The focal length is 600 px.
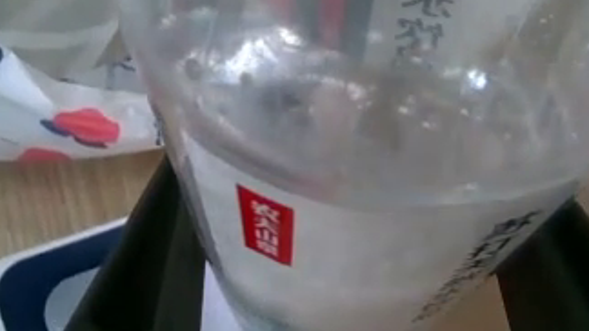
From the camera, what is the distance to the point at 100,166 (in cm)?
28.4

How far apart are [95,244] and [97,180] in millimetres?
86

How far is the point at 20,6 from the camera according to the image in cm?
30.8

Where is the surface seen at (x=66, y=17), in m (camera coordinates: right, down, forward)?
(-0.121, -0.079, 0.314)

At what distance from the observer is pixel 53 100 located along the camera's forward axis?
9.13 inches

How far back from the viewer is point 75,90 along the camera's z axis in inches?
9.33

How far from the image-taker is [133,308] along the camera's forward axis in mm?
82

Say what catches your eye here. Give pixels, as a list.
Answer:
- clear bottle [413,110]

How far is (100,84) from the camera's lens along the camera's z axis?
0.302 meters

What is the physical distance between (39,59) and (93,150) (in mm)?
82

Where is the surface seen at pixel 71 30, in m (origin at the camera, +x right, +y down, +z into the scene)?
(-0.117, -0.071, 0.310)

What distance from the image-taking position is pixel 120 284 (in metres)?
0.083

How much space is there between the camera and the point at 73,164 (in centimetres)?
28.0
